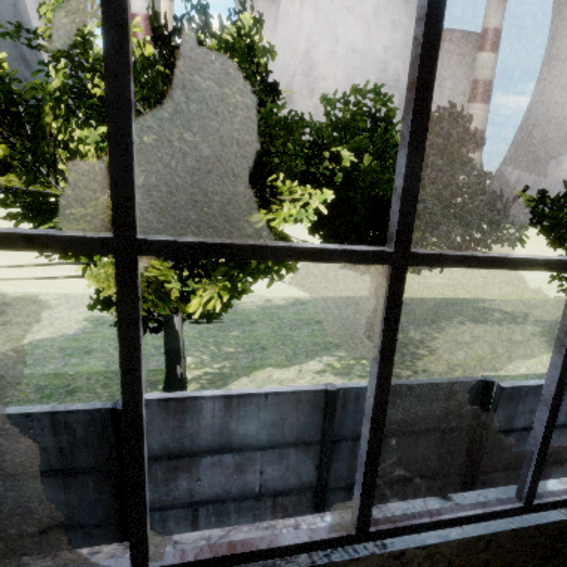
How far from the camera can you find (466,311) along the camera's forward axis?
83.1 ft

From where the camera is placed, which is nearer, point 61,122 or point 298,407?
point 298,407

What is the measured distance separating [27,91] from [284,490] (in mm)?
8756

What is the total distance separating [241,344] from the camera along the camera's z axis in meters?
18.8

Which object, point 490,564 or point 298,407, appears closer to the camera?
point 490,564

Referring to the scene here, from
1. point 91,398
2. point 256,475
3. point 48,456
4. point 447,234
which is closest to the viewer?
point 48,456

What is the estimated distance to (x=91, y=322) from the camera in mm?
20309

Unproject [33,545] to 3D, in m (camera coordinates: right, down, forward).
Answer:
(-3.38, 3.63, 6.80)

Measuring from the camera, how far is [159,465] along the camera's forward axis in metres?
6.93

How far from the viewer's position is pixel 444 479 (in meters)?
8.11

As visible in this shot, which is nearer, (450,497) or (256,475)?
(450,497)

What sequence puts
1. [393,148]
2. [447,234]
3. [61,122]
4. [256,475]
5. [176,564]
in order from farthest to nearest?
[447,234]
[393,148]
[61,122]
[256,475]
[176,564]

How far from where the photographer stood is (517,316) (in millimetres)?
25115

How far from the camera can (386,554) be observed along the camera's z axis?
6.56 ft

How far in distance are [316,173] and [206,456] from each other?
7485 millimetres

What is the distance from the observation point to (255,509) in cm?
745

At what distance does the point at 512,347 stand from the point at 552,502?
20102mm

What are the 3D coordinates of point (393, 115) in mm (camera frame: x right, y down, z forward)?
(3795, -5593, 16221)

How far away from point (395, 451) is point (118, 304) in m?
7.17

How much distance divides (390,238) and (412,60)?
0.59 meters

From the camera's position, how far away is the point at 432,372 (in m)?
17.0

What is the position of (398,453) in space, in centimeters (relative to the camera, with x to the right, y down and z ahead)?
(198, 292, 774)

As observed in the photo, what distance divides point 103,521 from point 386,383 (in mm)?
6557
